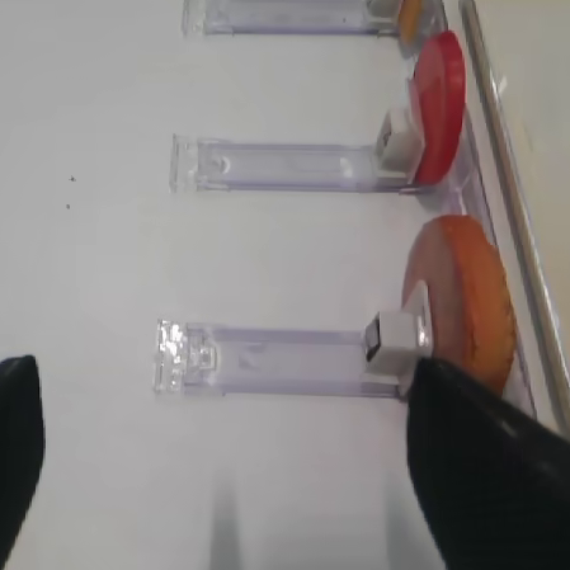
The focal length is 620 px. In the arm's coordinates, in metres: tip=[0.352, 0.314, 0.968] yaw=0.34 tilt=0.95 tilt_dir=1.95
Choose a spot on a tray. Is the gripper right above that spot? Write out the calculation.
Tray: pixel (543, 20)
Spot straight below the gripper: (239, 531)
Offset right in the image ≈ 0.227 m
Offset up in the image ≈ 0.332 m
Image right, in the arm's axes = (cos(yaw), sin(yaw)) = (cos(0.34), sin(0.34)) = (0.943, 0.333)
Image up, in the arm's axes = (-sin(yaw), cos(yaw)) = (-0.333, 0.943)
Move = offset right × image right + offset up × image up = 0.227 × (0.943, 0.333) + 0.332 × (-0.333, 0.943) = (0.104, 0.389) m
Goal = tip + move = (0.352, 0.314) + (0.104, 0.389) = (0.456, 0.703) m
Distance to move = √(0.104² + 0.389²) = 0.403 m
Lined up (within 0.02 m)? 0.403 ≥ 0.02, so no
